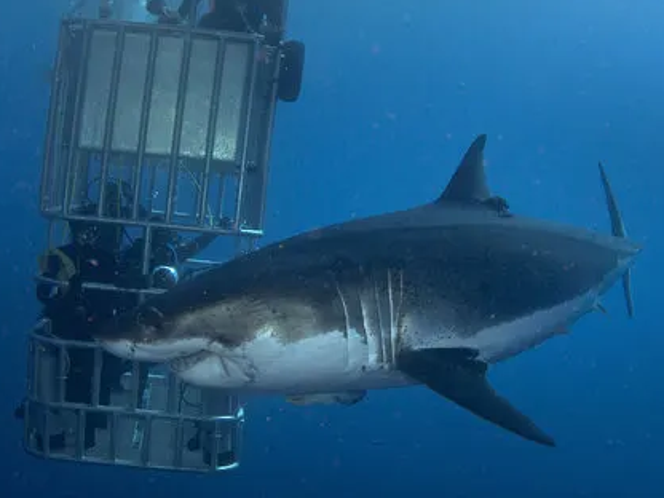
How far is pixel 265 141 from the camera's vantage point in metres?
4.66

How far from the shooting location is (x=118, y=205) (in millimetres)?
4494

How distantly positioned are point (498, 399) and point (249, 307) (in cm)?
118

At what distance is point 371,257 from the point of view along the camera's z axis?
299 centimetres

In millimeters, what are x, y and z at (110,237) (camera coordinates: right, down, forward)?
(-1687, -89, 4889)

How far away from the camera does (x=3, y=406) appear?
1852 cm

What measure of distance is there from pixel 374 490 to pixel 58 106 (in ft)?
51.5

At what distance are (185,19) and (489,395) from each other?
14.2 feet

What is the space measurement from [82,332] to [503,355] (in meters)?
2.71

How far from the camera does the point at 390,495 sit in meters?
17.4

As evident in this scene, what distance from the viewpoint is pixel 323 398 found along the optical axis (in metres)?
3.63

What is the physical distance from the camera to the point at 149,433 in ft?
13.2

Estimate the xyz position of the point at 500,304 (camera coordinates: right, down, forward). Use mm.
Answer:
(941, 308, 3430)

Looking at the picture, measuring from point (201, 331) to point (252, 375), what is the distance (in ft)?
1.09

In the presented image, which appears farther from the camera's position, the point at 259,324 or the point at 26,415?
the point at 26,415

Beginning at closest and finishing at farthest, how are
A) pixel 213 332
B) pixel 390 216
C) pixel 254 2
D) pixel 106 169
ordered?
pixel 213 332
pixel 390 216
pixel 106 169
pixel 254 2

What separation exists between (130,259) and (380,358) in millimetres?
2777

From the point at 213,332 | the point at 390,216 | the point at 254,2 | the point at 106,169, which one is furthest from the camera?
the point at 254,2

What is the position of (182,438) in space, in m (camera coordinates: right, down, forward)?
(-1.01, 1.28, 4.27)

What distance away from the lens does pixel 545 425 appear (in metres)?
30.5

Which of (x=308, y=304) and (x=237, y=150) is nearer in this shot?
(x=308, y=304)

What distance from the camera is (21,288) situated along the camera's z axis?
22.1 m

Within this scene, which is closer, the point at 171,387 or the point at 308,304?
the point at 308,304
